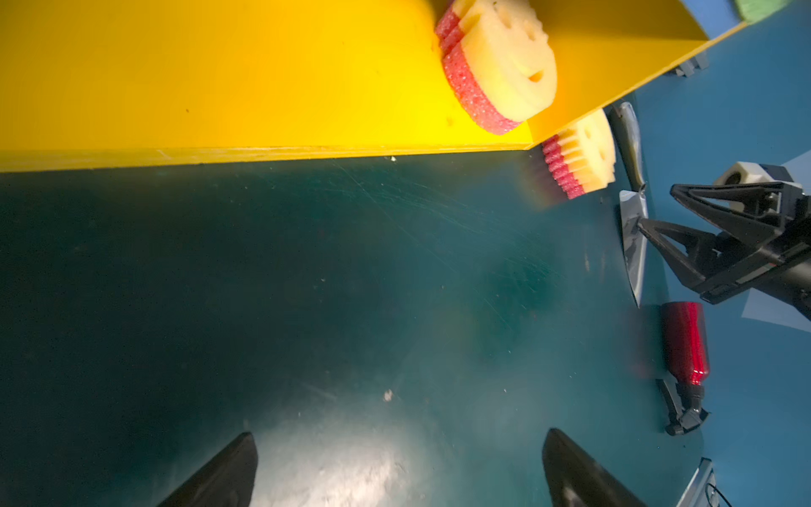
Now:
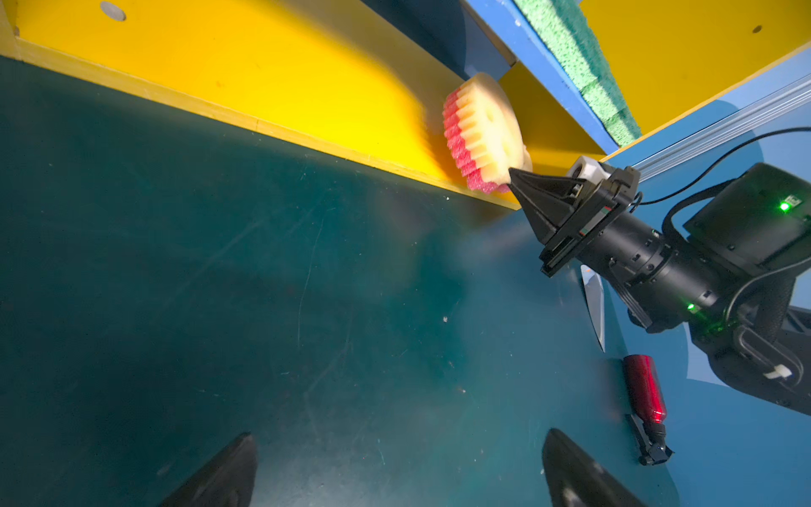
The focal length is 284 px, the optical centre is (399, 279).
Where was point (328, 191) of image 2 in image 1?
[74, 274]
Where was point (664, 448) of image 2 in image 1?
[700, 410]
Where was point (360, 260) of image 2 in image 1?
[185, 389]
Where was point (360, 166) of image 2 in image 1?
[167, 175]
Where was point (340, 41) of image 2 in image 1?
out of view
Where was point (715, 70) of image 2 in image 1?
out of view
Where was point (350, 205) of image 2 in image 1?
[145, 281]
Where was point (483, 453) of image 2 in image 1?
out of view
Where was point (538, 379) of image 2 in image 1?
[544, 404]
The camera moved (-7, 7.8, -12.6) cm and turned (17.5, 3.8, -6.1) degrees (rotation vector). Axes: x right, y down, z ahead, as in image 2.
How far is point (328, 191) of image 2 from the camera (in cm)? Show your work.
Match in image 1: (74, 274)
Lens distortion: small
With the camera's turn undone = (74, 274) rotated by (-17.5, -3.8, 6.1) degrees = (16, 326)
Parallax in x = 16 - 328 = -312 px
Pixels from centre = 16 - 399 = -383 px
Depth = (focal length × move right - pixels from centre × move ahead) / parallax = (284 × (-7) - (-383) × (-12.6)) / (-312) = (-1988 - 4825.8) / (-312) = -6813.8 / (-312) = 21.8 cm
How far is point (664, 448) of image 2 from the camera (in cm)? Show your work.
Match in image 1: (700, 410)
Lens distortion: small, but non-square pixels can throw off triangulation
Depth ≈ 50.4 cm
